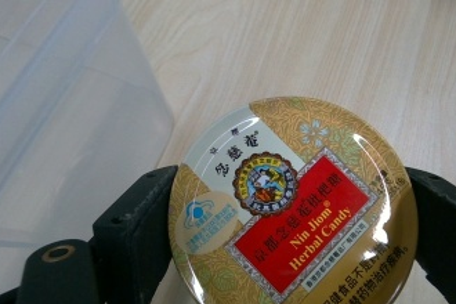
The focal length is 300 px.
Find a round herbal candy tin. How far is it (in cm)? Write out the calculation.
Pixel: (295, 217)
Opposite edges: (170, 214), (415, 214)
Span in pixels = 415 − 170 = 245 px
Actual span ≈ 6.6 cm
Depth = focal length × actual span / span in pixels = 300 × 6.6 / 245 = 8.1 cm
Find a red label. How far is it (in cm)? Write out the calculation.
Pixel: (288, 236)
Opposite edges: (257, 270), (348, 178)
Span in pixels = √((348 − 257)² + (270 − 178)²) = 129 px
Actual span ≈ 3.4 cm
Depth = focal length × actual span / span in pixels = 300 × 3.4 / 129 = 7.9 cm
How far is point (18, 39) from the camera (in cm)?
19.2
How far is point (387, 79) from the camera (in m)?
0.191
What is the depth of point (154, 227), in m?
0.076
